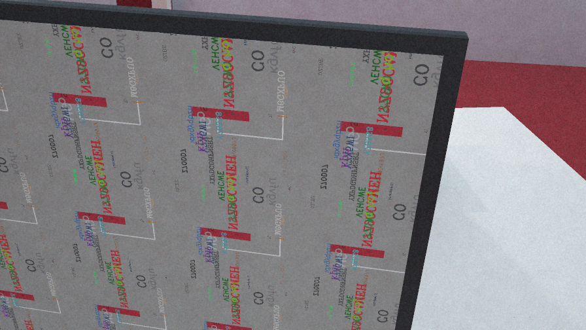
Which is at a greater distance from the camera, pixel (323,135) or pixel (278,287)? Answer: pixel (278,287)
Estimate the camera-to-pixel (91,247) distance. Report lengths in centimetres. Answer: 31.7 cm
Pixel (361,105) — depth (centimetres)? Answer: 24.4 cm
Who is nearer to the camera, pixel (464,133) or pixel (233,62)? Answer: pixel (233,62)
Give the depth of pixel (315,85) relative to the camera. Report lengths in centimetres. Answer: 24.3 cm
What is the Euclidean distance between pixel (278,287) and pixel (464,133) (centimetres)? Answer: 94.9 cm
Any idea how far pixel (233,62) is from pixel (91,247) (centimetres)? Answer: 15.2 cm
